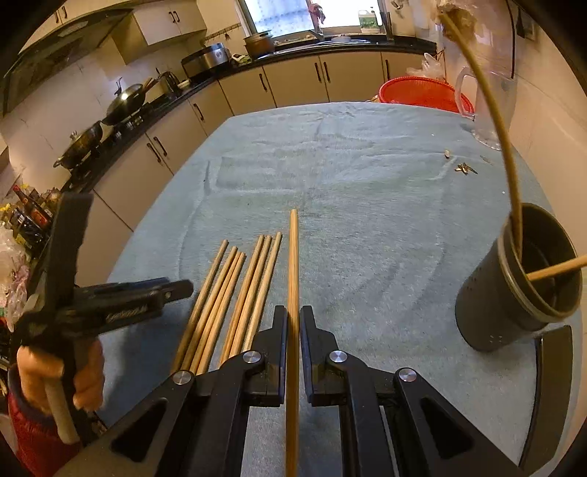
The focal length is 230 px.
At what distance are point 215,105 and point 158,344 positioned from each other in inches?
60.87

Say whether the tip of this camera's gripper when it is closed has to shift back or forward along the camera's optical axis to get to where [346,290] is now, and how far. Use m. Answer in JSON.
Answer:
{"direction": "forward", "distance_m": 0.063}

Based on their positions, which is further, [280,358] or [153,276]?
[153,276]

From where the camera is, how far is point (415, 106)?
36.0 cm

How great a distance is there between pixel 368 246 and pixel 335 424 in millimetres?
163

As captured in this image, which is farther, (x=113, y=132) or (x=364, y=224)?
(x=113, y=132)

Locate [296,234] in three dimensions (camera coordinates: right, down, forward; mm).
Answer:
(6, -15, 176)

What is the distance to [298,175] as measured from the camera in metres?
0.29

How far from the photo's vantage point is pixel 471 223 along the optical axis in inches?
7.48

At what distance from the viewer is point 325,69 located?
99.3 centimetres

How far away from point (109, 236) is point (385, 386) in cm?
105.9

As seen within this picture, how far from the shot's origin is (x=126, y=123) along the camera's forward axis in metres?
0.85

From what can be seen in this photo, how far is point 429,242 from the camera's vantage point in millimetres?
194

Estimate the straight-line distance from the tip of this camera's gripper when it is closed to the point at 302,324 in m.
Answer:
0.03

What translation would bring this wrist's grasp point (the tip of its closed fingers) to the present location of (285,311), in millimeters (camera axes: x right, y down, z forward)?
(-3, -7, -15)

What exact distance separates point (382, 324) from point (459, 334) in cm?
7.4

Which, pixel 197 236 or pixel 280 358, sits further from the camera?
pixel 197 236

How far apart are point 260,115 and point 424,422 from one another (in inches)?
23.13

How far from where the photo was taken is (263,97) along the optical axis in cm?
125.8

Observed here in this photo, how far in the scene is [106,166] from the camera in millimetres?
663

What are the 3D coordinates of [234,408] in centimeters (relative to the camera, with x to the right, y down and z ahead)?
(-1.6, 4.4, 5.2)

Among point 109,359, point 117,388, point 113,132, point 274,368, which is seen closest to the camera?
point 274,368

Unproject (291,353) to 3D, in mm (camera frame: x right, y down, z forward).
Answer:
(1, 49, 103)

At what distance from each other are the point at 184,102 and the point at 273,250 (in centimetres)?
129.0

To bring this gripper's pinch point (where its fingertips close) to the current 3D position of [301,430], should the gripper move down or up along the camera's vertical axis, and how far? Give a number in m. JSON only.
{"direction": "down", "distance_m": 0.098}

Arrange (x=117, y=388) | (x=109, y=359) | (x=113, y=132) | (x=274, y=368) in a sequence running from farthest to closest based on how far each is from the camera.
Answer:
(x=113, y=132)
(x=109, y=359)
(x=117, y=388)
(x=274, y=368)

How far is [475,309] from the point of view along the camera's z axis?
117 millimetres
